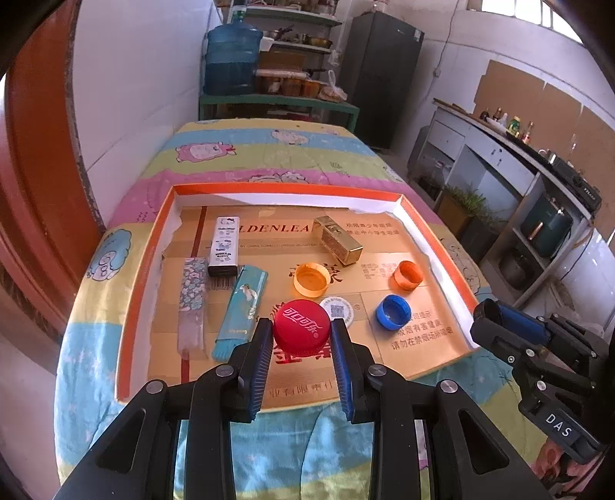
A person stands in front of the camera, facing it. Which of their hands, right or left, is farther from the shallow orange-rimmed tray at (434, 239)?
right

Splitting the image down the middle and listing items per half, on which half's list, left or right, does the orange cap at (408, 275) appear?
right

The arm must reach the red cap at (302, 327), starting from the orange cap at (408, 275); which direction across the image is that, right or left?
left

